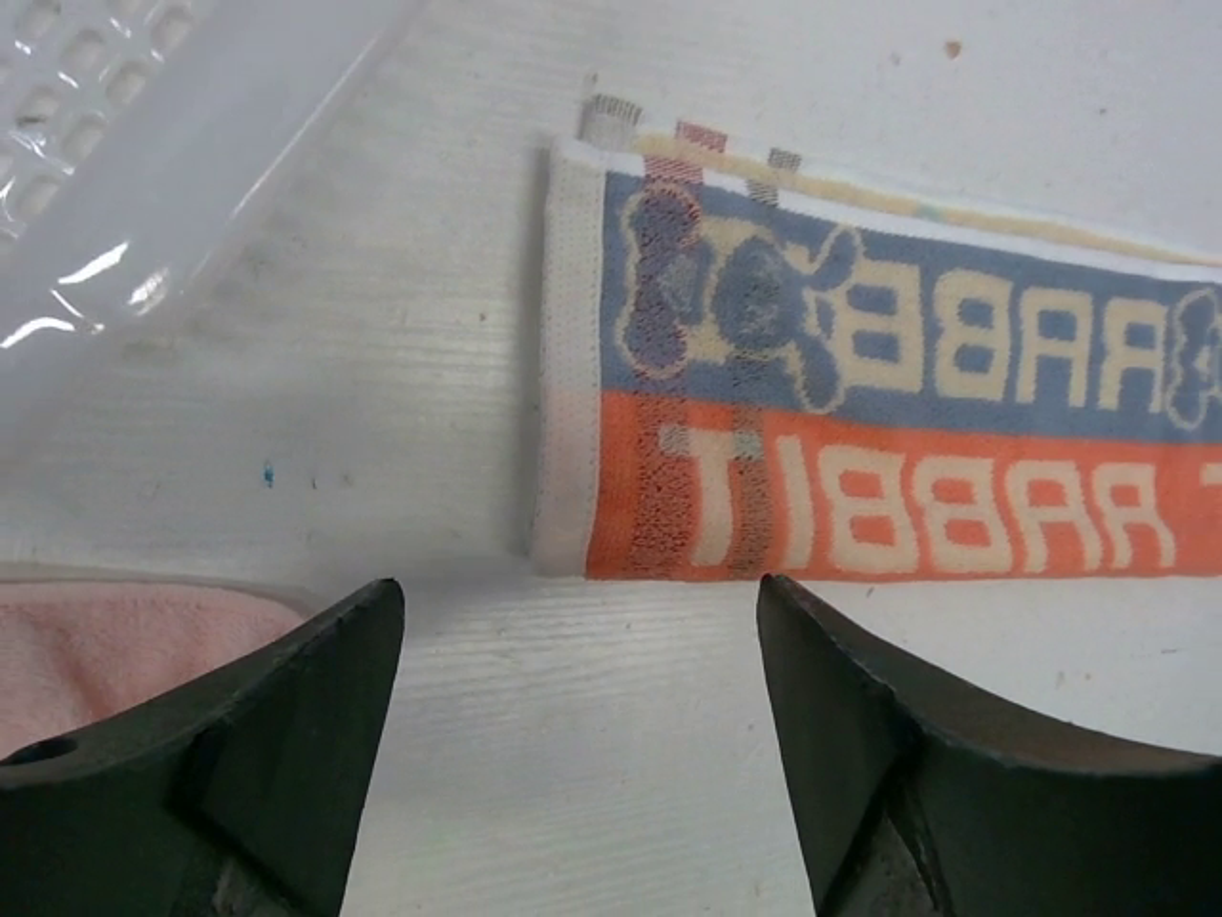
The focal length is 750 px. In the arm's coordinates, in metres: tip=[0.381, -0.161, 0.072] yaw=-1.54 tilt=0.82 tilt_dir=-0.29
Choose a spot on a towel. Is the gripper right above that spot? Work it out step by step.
Towel: pixel (812, 377)
Spot straight below the gripper: (518, 537)
Gap right in the image ≈ 0.092 m
Gap up in the image ≈ 0.046 m
Image right, in the arm's axes = (cos(yaw), sin(yaw)) = (cos(-1.54), sin(-1.54)) = (0.031, -1.000)
Image up, in the arm's axes = (-sin(yaw), cos(yaw)) = (1.000, 0.031)
Move = gap right * image right + gap up * image up = 0.092 * (0.031, -1.000) + 0.046 * (1.000, 0.031) = (0.049, -0.091) m
Goal = tip + move = (0.381, -0.161) + (0.049, -0.091) = (0.430, -0.252) m
Length of the move = sqrt(0.049^2 + (-0.091)^2) = 0.103 m
Lined up (within 0.02 m)? 0.103 >= 0.02, so no
